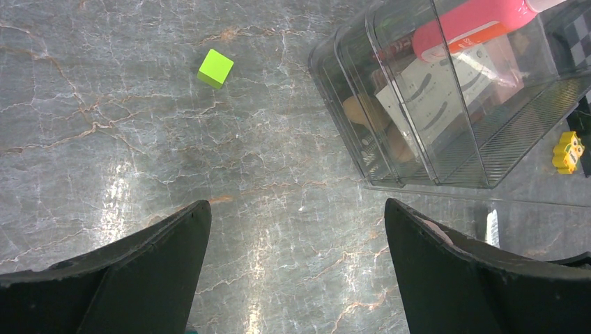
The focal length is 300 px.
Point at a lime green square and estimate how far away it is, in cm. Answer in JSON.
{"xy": [216, 66], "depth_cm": 27.9}
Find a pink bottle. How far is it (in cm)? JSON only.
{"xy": [481, 20], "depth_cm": 20.9}
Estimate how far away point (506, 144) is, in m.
0.277
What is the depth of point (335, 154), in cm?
35.9
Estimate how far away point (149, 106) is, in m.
0.278
